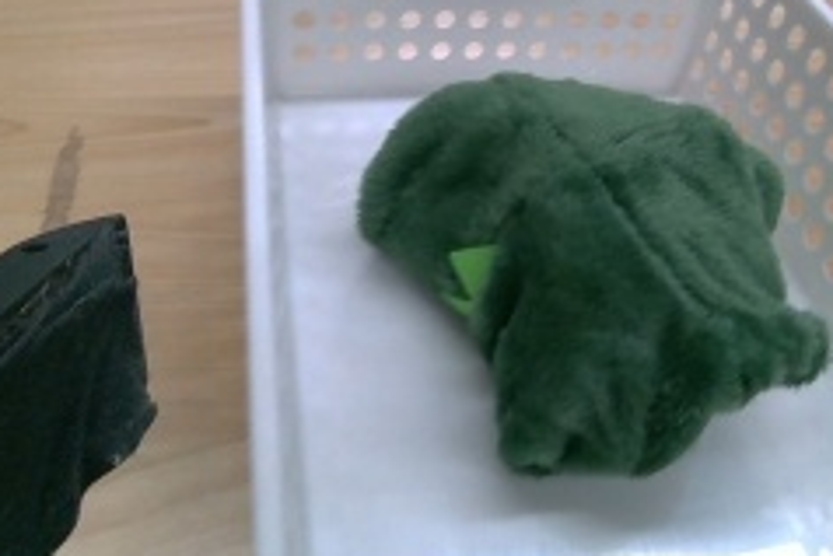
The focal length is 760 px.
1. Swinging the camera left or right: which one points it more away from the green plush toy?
left
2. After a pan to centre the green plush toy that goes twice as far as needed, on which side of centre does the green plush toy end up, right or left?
left
